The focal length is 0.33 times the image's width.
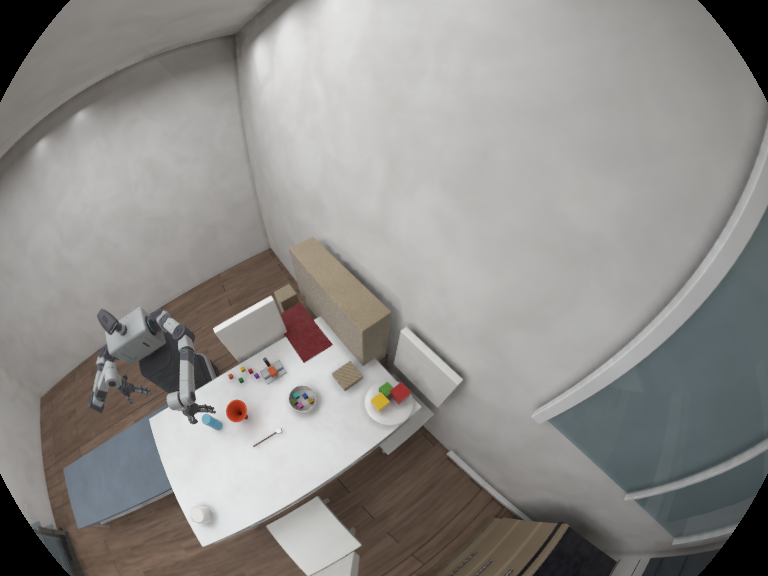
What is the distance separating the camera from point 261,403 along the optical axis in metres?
1.211

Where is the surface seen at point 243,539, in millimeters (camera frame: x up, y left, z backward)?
(-1910, 1067, -1056)

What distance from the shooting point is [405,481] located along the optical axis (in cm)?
155.8

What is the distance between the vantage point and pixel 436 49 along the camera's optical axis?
1.534 ft

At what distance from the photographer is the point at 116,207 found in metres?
1.444

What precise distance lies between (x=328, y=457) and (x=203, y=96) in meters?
3.022

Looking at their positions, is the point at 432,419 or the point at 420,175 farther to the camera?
the point at 432,419

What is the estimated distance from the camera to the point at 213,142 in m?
1.887

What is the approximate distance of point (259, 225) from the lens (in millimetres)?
2910

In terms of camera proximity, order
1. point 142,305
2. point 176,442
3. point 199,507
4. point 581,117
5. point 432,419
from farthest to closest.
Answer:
point 142,305, point 432,419, point 176,442, point 199,507, point 581,117

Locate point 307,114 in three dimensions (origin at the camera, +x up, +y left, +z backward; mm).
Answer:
(895, 395, -1076)

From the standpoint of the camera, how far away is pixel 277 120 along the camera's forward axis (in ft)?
4.487

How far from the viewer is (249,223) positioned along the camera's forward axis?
109.83 inches

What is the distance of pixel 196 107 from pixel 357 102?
207.0 cm

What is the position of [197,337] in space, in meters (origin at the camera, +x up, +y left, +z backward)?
(-0.532, 2.006, -2.224)

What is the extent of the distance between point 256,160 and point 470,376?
2561mm

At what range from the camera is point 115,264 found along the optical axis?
5.555ft

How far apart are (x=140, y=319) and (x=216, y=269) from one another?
1.970 metres

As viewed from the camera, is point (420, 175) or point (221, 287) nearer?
point (420, 175)

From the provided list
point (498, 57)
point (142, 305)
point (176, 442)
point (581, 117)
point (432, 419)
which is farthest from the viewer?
point (142, 305)

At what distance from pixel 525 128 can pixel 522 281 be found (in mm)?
413

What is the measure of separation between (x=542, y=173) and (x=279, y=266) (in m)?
3.028

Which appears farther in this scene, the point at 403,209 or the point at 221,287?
the point at 221,287
